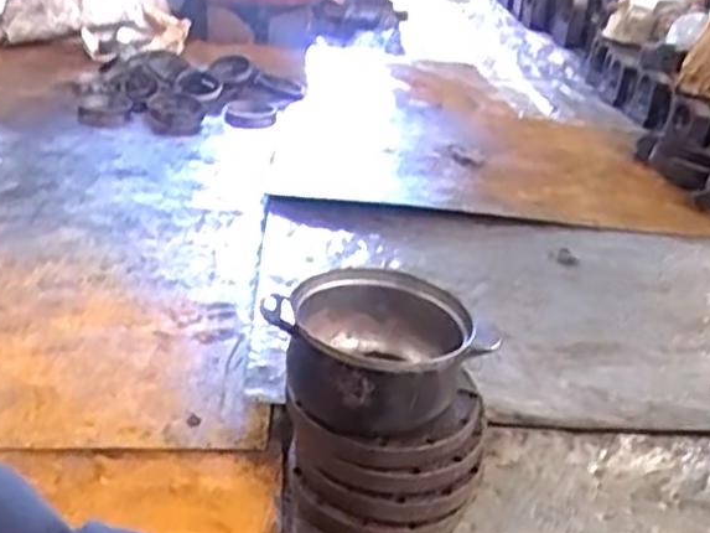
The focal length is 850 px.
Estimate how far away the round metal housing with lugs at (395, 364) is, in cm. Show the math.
Edge pixels: (287, 348), (499, 348)
Physical span ≈ 26.5 cm
Span in pixels = 499 - 287 = 212 px
Distance from the camera = focal length · physical span / span in pixels = 850 · 26.5 / 212 = 106.2 cm
